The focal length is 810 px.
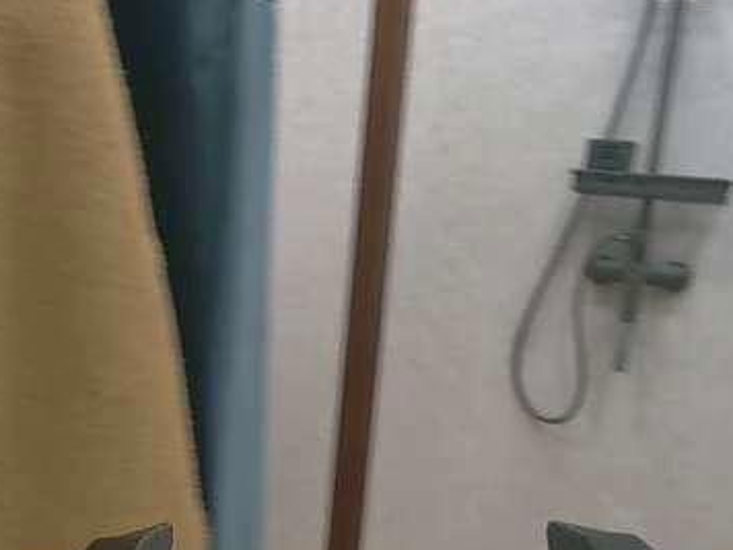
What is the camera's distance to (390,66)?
3.066 ft

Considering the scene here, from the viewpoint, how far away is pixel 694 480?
5.292ft

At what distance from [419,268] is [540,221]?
10.81 inches

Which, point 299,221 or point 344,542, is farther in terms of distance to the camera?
point 299,221

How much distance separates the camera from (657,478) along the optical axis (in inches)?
64.36

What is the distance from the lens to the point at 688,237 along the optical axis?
1606 mm

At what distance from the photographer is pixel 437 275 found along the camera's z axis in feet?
5.828

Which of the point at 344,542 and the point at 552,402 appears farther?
the point at 552,402

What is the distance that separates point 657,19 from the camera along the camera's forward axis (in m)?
1.603

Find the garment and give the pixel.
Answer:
(200, 157)

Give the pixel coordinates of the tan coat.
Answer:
(9,322)

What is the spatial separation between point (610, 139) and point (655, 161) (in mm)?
108

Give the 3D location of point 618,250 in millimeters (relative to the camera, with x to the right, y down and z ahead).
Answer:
(484, -45, 1603)

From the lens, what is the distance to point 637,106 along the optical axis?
162.7cm

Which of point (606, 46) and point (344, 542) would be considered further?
point (606, 46)

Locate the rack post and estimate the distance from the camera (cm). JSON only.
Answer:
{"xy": [375, 219], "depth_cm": 94.7}

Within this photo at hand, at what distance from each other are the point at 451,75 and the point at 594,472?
0.878 m

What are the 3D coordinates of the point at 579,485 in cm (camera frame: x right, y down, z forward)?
(44.5, 43.9, 168.6)

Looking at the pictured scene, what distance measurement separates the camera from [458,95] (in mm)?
1749

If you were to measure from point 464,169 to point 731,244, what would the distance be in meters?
0.538
